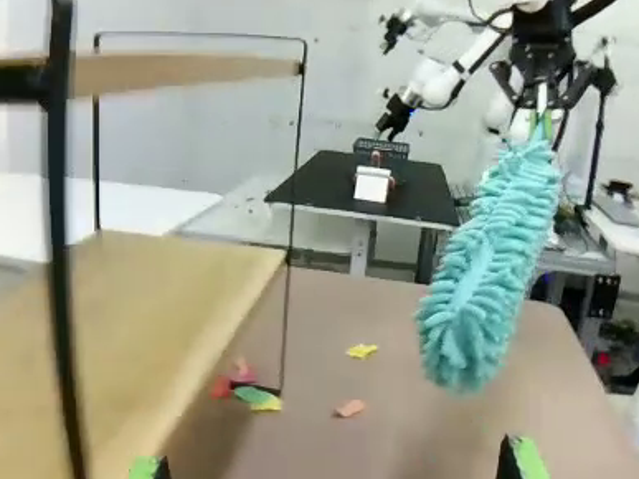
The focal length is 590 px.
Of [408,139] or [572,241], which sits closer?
[572,241]

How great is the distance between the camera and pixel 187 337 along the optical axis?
0.373 metres

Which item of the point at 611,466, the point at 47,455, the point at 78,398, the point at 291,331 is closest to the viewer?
the point at 78,398

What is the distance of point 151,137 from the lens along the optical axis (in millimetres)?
2844

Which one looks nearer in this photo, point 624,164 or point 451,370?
point 451,370

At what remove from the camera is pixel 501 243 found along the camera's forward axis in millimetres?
440

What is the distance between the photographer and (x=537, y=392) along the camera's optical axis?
653mm

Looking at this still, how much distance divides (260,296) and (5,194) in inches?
43.02

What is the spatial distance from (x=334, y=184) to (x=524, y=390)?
56.86 inches

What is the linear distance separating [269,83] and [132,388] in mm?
3061

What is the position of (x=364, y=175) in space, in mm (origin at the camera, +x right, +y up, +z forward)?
(143, 205, 1897)

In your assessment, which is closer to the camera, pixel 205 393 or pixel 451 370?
pixel 205 393

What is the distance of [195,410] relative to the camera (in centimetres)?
31.5

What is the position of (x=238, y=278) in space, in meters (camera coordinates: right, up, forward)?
(-0.066, -0.031, 0.482)

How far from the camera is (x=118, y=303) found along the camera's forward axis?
1.357 ft

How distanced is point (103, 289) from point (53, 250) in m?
0.295

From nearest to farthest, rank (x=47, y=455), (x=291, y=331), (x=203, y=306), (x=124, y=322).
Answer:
(x=47, y=455) < (x=124, y=322) < (x=203, y=306) < (x=291, y=331)

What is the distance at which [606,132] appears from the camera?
120.18 inches

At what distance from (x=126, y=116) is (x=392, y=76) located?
1.415 meters

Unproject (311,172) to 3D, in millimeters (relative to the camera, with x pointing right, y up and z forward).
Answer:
(-30, 250, 2205)

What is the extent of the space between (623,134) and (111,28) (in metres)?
2.680

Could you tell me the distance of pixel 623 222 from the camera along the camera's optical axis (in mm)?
2020

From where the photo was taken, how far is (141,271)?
18.57 inches
